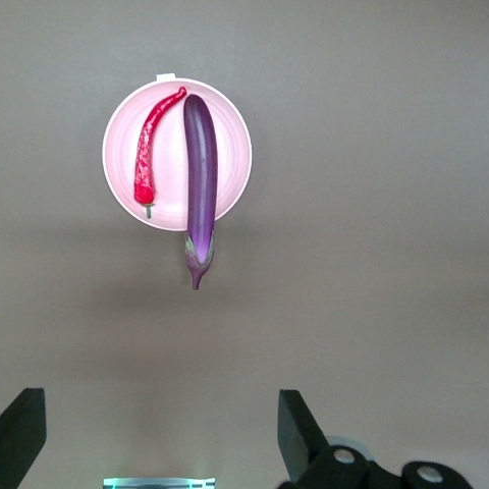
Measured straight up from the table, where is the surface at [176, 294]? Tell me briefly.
The surface at [176, 294] is 0.000 m above the table.
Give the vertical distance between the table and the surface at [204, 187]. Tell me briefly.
Relative to the table, the height of the surface at [204, 187] is 0.047 m.
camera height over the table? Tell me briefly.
The camera is 0.555 m above the table.
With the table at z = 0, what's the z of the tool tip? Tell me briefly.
To bring its tips level with the table, the hand must descend 0.413 m.
